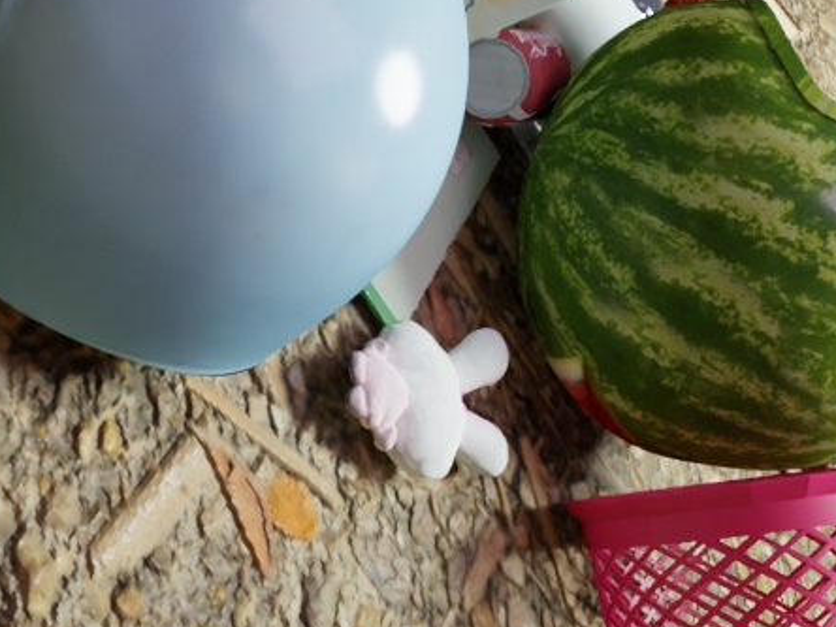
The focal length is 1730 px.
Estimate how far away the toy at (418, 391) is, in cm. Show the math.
Edge pixels: (351, 367), (508, 367)
Physical size ≈ 7.3 cm
Apparent size = 508 - 351 = 157 px
Distance = focal length × physical size / apparent size = 1730 × 7.3 / 157 = 80.4 cm
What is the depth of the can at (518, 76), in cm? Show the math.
Edge pixels: (468, 74), (571, 74)
Physical size ≈ 5.7 cm
Apparent size = 571 - 468 = 103 px
Distance = focal length × physical size / apparent size = 1730 × 5.7 / 103 = 95.7 cm
